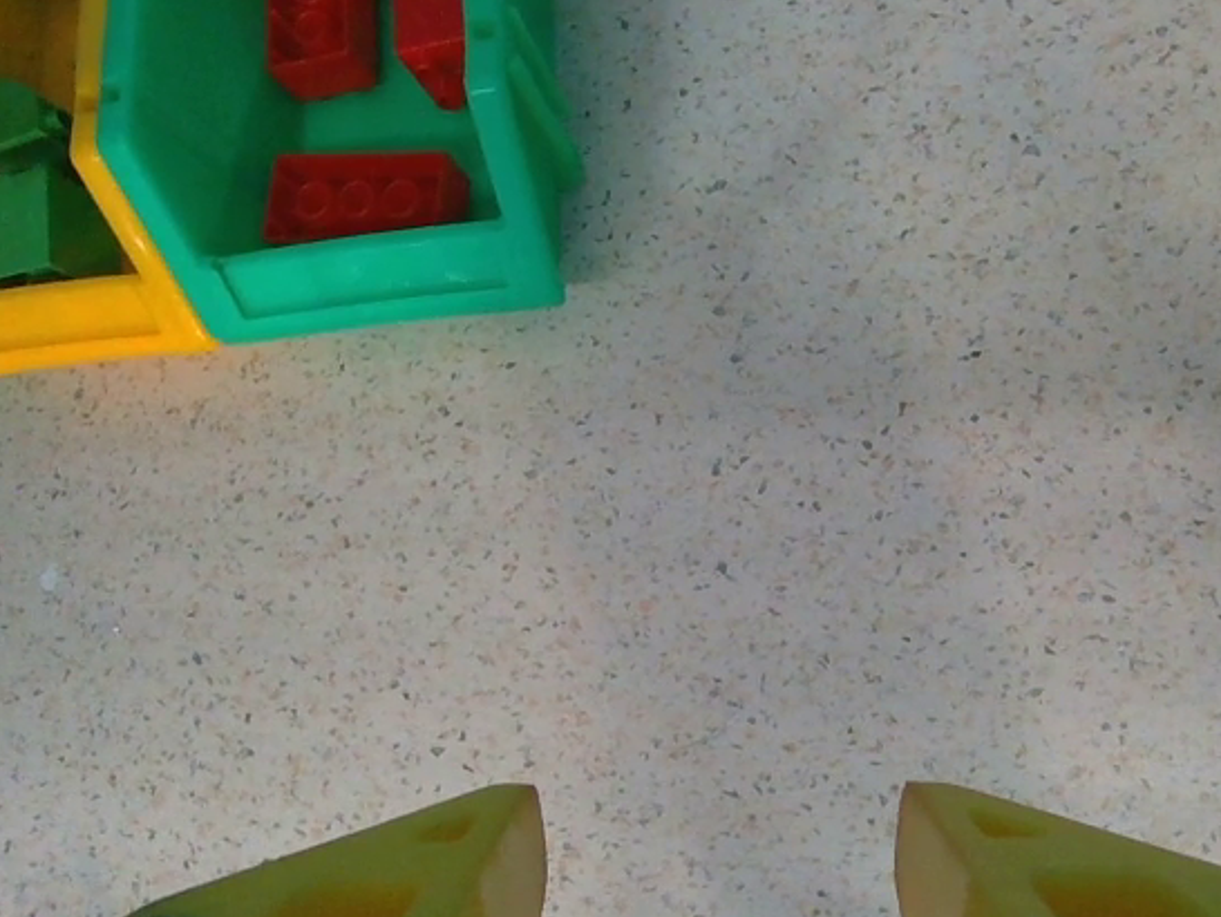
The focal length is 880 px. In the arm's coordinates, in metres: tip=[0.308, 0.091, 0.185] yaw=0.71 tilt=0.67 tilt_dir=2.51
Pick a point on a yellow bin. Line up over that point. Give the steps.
Yellow bin: at (43, 1)
Spot straight below the gripper: (821, 730)
Gap right in the image ≈ -0.303 m
Gap up in the image ≈ 0.289 m
Image right, in the arm's axes = (cos(yaw), sin(yaw)) = (cos(0.71), sin(0.71)) = (0.758, 0.652)
Image up, in the arm's axes = (-sin(yaw), cos(yaw)) = (-0.652, 0.758)
Move = gap right · image right + gap up · image up = -0.303 · (0.758, 0.652) + 0.289 · (-0.652, 0.758) = (-0.418, 0.022) m
New position = tip + move = (0.308, 0.091) + (-0.418, 0.022) = (-0.110, 0.113) m
Length of the move = √((-0.418)² + 0.022²) = 0.419 m
Lined up before the move (within 0.02 m)? 0.419 ≥ 0.02, so no
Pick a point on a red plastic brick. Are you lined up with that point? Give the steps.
Red plastic brick: at (327, 197)
Spot straight below the gripper: (821, 730)
Gap right in the image ≈ -0.156 m
Gap up in the image ≈ 0.175 m
Image right, in the arm's axes = (cos(yaw), sin(yaw)) = (cos(0.71), sin(0.71)) = (0.758, 0.652)
Image up, in the arm's axes = (-sin(yaw), cos(yaw)) = (-0.652, 0.758)
Move = gap right · image right + gap up · image up = -0.156 · (0.758, 0.652) + 0.175 · (-0.652, 0.758) = (-0.232, 0.031) m
New position = tip + move = (0.308, 0.091) + (-0.232, 0.031) = (0.076, 0.122) m
Length of the move = √((-0.232)² + 0.031²) = 0.234 m
Lined up (within 0.02 m)? 0.234 ≥ 0.02, so no
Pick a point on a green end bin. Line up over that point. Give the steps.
Green end bin: at (197, 124)
Spot straight below the gripper: (821, 730)
Gap right in the image ≈ -0.183 m
Gap up in the image ≈ 0.188 m
Image right, in the arm's axes = (cos(yaw), sin(yaw)) = (cos(0.71), sin(0.71)) = (0.758, 0.652)
Image up, in the arm's axes = (-sin(yaw), cos(yaw)) = (-0.652, 0.758)
Move = gap right · image right + gap up · image up = -0.183 · (0.758, 0.652) + 0.188 · (-0.652, 0.758) = (-0.261, 0.023) m
New position = tip + move = (0.308, 0.091) + (-0.261, 0.023) = (0.047, 0.114) m
Length of the move = √((-0.261)² + 0.023²) = 0.262 m
Lined up before the move (within 0.02 m)? 0.262 ≥ 0.02, so no
